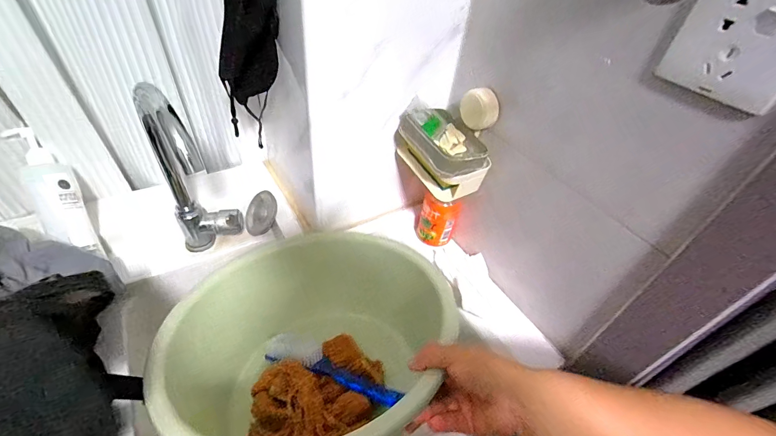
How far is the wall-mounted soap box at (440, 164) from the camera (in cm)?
54.3
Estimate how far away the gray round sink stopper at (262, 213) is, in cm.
67.2
